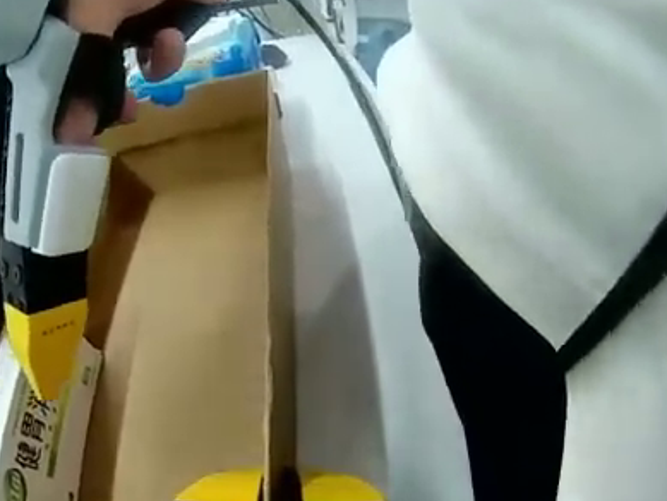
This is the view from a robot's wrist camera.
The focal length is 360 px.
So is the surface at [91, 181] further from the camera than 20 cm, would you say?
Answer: no
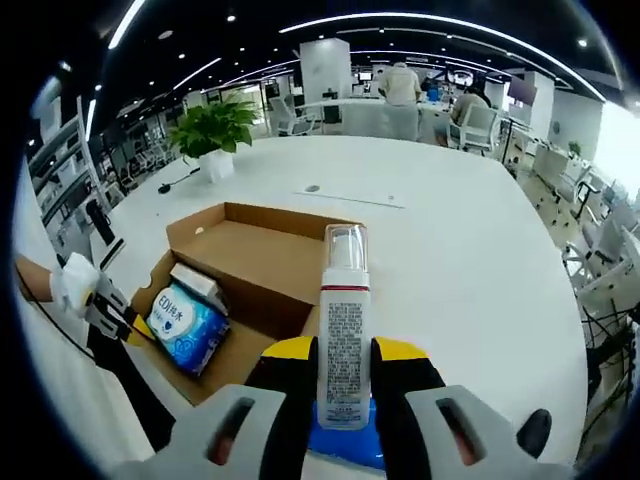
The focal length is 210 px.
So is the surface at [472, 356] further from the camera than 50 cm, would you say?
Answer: no
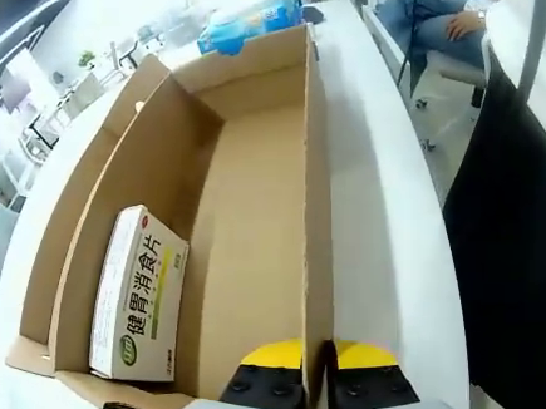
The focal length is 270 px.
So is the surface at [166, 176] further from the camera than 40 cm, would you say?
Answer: no
